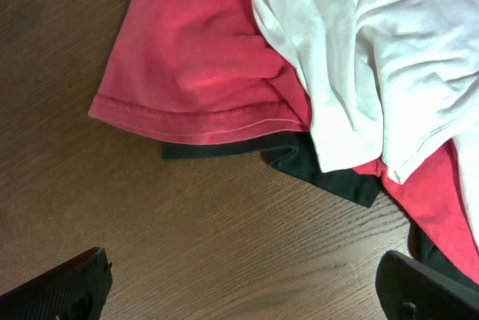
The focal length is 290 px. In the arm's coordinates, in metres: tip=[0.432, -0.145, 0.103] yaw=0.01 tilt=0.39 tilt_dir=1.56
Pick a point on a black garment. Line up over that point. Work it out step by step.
Black garment: pixel (286, 148)
Where the gripper would land: (242, 201)
Offset right in the picture ~ 0.028 m
Offset up in the picture ~ 0.039 m
Picture right, in the arm's axes = (cos(yaw), sin(yaw)) = (cos(0.01), sin(0.01)) = (1.000, 0.010)
Picture up, in the arm's axes = (-sin(yaw), cos(yaw)) = (-0.010, 1.000)
Move = offset right * picture right + offset up * picture up = 0.028 * (1.000, 0.010) + 0.039 * (-0.010, 1.000) = (0.028, 0.039) m
New position = tip + move = (0.432, -0.145) + (0.028, 0.039) = (0.460, -0.106) m
Length of the move = sqrt(0.028**2 + 0.039**2) = 0.048 m
Lined up to begin with (within 0.02 m)? 0.048 >= 0.02, so no
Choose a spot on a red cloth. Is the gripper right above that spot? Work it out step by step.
Red cloth: pixel (199, 81)
Where the gripper would land: (242, 201)
Offset right in the picture ~ -0.030 m
Offset up in the picture ~ 0.083 m
Picture right, in the arm's axes = (cos(yaw), sin(yaw)) = (cos(0.01), sin(0.01)) = (1.000, 0.010)
Picture up, in the arm's axes = (-sin(yaw), cos(yaw)) = (-0.010, 1.000)
Move = offset right * picture right + offset up * picture up = -0.030 * (1.000, 0.010) + 0.083 * (-0.010, 1.000) = (-0.031, 0.083) m
New position = tip + move = (0.432, -0.145) + (-0.031, 0.083) = (0.401, -0.062) m
Length of the move = sqrt((-0.031)**2 + 0.083**2) = 0.089 m
Lined up (within 0.02 m)? 0.089 >= 0.02, so no
